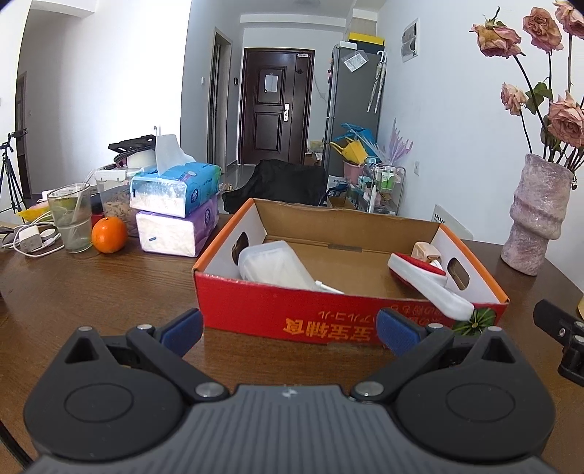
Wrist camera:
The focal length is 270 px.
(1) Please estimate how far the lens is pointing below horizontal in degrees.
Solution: Roughly 26°
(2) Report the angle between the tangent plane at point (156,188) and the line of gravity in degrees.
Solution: Roughly 5°
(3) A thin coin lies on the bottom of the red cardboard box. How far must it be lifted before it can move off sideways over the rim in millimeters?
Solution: Roughly 68 millimetres
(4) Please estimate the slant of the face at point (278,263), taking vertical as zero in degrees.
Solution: Roughly 65°
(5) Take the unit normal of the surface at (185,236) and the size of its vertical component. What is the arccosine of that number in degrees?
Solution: Roughly 89°
